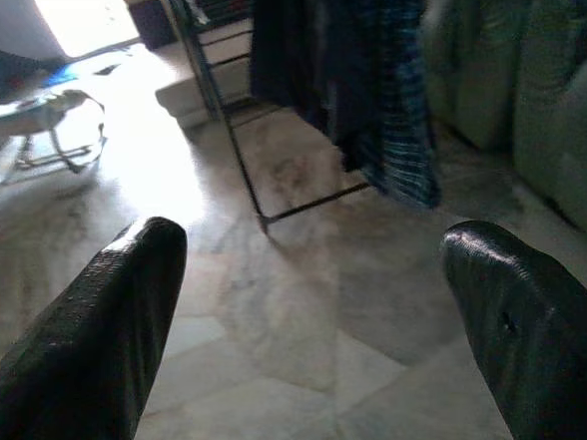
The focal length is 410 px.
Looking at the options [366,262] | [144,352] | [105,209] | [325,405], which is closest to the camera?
[144,352]

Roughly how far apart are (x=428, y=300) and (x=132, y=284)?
2.739 feet

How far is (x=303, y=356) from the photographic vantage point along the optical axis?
0.794m

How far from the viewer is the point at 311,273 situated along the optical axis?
3.048ft

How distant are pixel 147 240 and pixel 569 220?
38.08 inches

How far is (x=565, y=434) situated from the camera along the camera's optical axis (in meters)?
0.062

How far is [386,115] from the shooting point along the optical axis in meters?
0.489

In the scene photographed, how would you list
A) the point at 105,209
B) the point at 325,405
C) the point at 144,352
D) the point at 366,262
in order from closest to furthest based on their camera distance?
the point at 144,352, the point at 325,405, the point at 366,262, the point at 105,209

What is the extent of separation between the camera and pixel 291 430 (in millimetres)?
698

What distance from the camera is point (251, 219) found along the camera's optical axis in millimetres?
1105

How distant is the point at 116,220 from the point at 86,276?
124.9 cm

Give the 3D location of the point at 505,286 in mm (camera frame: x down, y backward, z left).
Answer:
(12, -74, -39)

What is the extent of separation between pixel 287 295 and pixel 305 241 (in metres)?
0.161

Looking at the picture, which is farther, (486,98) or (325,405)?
(486,98)

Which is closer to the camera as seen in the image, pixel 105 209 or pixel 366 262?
pixel 366 262

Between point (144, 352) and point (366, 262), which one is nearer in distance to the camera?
point (144, 352)

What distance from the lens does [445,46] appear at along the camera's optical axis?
1001mm

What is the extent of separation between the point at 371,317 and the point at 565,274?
79.1 centimetres

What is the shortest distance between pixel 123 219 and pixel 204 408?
2.221ft

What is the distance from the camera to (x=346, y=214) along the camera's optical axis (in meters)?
1.046

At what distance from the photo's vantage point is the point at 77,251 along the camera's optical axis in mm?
1141

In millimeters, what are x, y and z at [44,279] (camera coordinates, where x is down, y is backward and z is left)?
(163, -1081, 676)

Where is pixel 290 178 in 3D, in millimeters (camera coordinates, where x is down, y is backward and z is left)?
(-125, -1220, 9)
